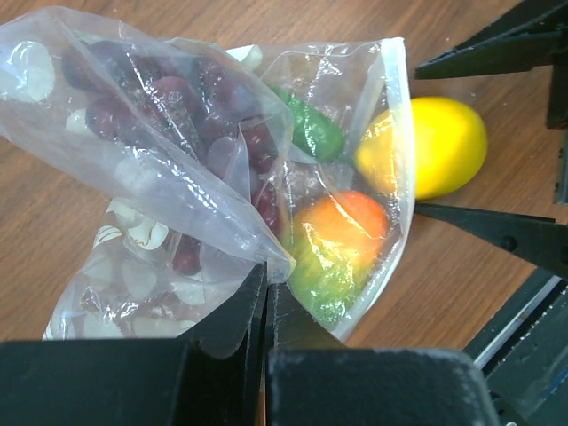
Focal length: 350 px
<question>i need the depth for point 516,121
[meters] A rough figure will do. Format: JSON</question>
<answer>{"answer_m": 0.28}</answer>
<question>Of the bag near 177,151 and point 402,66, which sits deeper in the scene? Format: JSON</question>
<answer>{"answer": "point 402,66"}</answer>
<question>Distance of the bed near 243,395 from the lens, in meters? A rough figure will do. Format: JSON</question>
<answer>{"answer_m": null}</answer>
